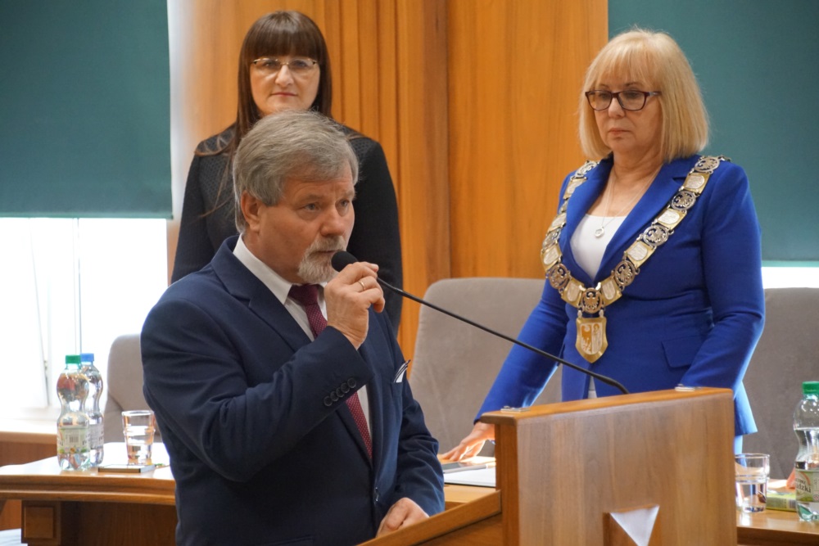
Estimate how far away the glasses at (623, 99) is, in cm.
599.1
